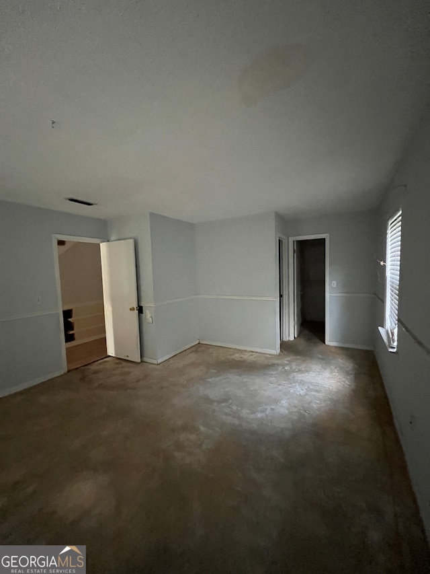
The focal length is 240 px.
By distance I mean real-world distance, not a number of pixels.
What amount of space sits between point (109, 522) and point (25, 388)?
254 cm

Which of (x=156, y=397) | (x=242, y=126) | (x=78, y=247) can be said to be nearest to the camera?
(x=242, y=126)

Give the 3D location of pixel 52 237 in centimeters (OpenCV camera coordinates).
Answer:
(-237, -72, 349)

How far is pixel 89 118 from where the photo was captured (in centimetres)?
141

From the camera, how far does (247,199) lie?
3.21 m

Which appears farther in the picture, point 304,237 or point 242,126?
point 304,237

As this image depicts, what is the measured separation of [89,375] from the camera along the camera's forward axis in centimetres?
353

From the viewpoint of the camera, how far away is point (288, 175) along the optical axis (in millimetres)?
2412

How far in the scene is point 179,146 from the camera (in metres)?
1.76

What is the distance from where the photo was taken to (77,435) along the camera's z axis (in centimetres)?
224

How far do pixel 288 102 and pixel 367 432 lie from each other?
102 inches

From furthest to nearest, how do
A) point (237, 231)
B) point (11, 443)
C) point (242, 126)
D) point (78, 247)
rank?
point (78, 247), point (237, 231), point (11, 443), point (242, 126)

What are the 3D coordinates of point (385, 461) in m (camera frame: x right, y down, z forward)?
(1.27, 1.31, 1.80)

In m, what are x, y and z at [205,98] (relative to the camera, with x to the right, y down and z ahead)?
(-0.05, -1.00, 1.28)

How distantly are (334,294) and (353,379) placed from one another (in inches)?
67.2

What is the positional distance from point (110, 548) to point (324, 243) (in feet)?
20.8

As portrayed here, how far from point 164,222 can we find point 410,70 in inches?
134

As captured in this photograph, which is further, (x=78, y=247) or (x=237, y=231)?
(x=78, y=247)

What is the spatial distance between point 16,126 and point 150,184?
1179 millimetres

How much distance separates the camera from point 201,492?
1.61 m

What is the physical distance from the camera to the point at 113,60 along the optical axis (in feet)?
3.39

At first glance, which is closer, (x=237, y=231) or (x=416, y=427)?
(x=416, y=427)

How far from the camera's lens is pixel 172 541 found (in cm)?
133
